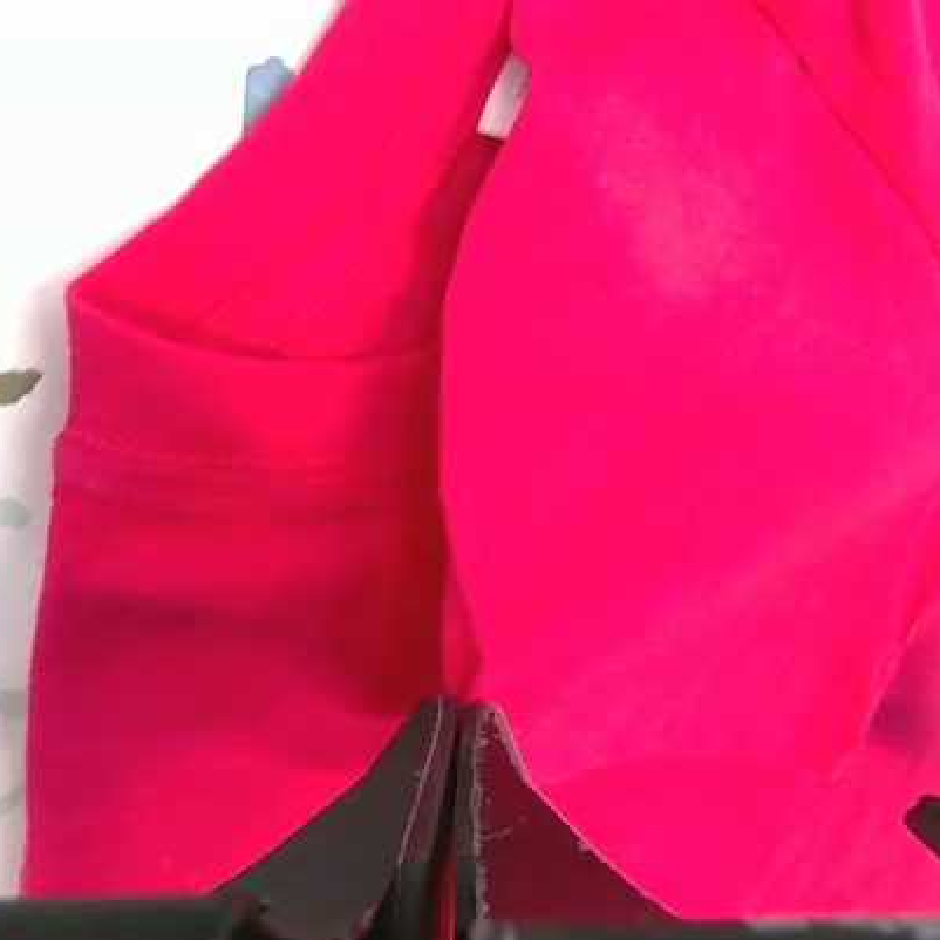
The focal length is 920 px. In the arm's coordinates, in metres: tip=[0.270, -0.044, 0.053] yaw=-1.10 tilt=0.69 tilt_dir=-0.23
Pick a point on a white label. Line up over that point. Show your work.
White label: pixel (507, 94)
Spot straight below the gripper: (363, 626)
Gap right in the picture ~ 0.032 m
Gap up in the picture ~ 0.100 m
Picture right, in the arm's axes = (cos(yaw), sin(yaw)) = (cos(-1.10), sin(-1.10)) = (0.454, -0.891)
Picture up, in the arm's axes = (-sin(yaw), cos(yaw)) = (0.891, 0.454)
Move = gap right * picture right + gap up * picture up = 0.032 * (0.454, -0.891) + 0.100 * (0.891, 0.454) = (0.104, 0.017) m
New position = tip + move = (0.270, -0.044) + (0.104, 0.017) = (0.374, -0.027) m
Length of the move = sqrt(0.104**2 + 0.017**2) = 0.105 m
Already lined up (within 0.02 m)? 0.105 >= 0.02, so no
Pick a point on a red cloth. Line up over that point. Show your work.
Red cloth: pixel (758, 423)
Spot straight below the gripper: (363, 626)
Gap right in the picture ~ 0.097 m
Gap up in the picture ~ 0.035 m
Picture right, in the arm's axes = (cos(yaw), sin(yaw)) = (cos(-1.10), sin(-1.10)) = (0.454, -0.891)
Picture up, in the arm's axes = (-sin(yaw), cos(yaw)) = (0.891, 0.454)
Move = gap right * picture right + gap up * picture up = 0.097 * (0.454, -0.891) + 0.035 * (0.891, 0.454) = (0.075, -0.071) m
New position = tip + move = (0.270, -0.044) + (0.075, -0.071) = (0.345, -0.115) m
Length of the move = sqrt(0.075**2 + (-0.071)**2) = 0.103 m
Already lined up (within 0.02 m)? 0.103 >= 0.02, so no
